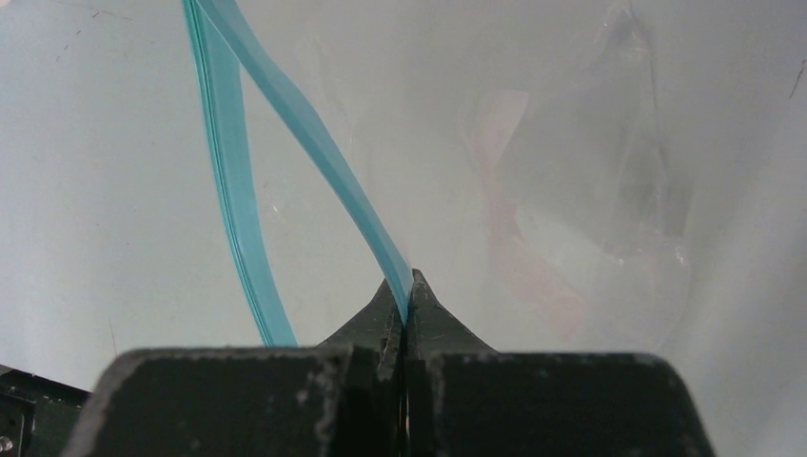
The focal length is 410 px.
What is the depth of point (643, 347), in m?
0.307
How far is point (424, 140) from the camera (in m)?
0.296
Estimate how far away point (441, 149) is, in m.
0.296
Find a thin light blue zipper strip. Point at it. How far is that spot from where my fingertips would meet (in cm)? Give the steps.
Where the fingertips would meet: at (405, 277), depth: about 14.9 cm
Thin light blue zipper strip: at (217, 67), depth: about 29.9 cm
Ahead = object depth - fingertip depth = 29.9 - 14.9 = 15.0 cm
Right of the fingertips: about -13.9 cm
Down from the fingertips: about -13.7 cm
Straight-line distance = sqrt(ahead^2 + right^2 + down^2) = sqrt(15.0^2 + (-13.9)^2 + (-13.7)^2) = 24.6 cm
